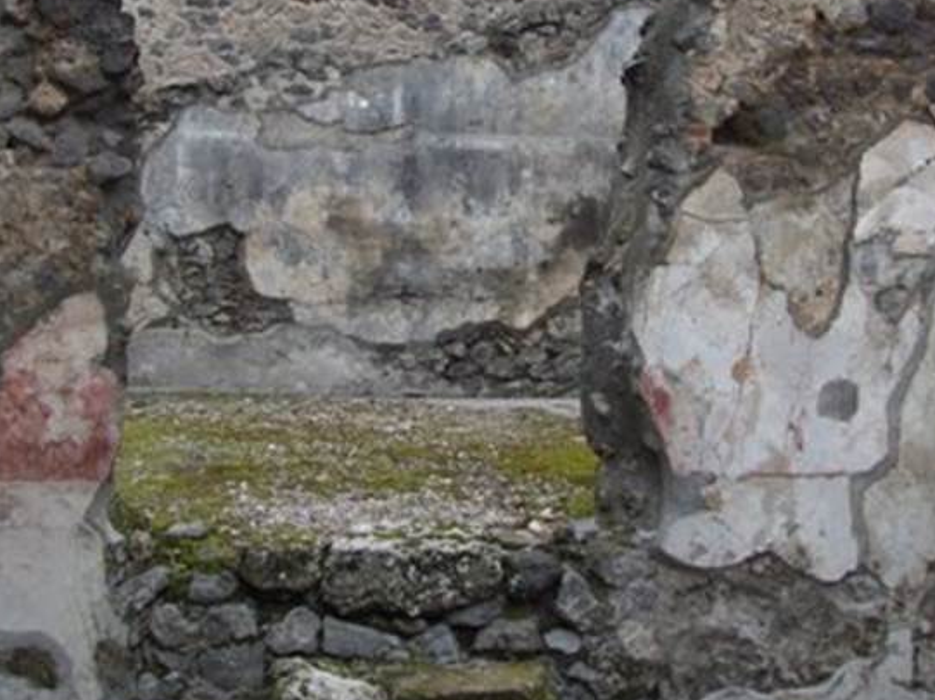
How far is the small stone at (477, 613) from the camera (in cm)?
378.7
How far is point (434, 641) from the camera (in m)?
3.758
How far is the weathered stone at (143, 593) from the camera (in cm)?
367.6
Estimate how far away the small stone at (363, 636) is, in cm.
373.4
